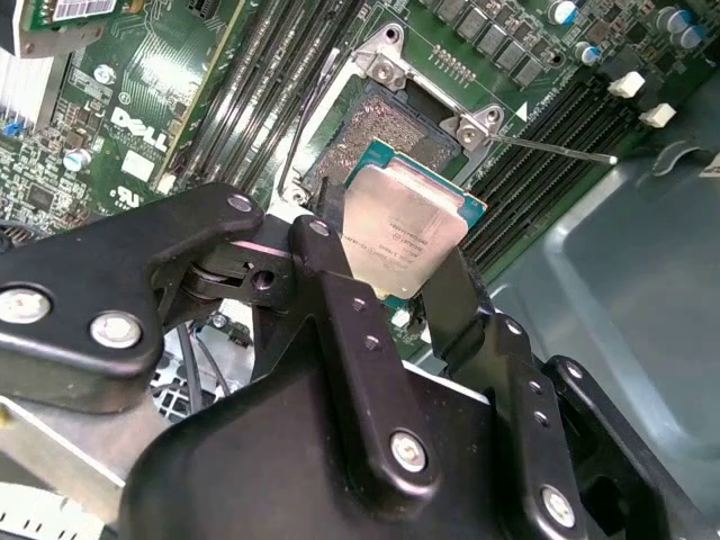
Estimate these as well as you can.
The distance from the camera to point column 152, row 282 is 8 cm.
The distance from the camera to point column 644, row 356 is 15 cm.
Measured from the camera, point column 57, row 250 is 7 cm away.
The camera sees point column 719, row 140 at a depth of 17 cm.
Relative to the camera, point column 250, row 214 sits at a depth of 10 cm.
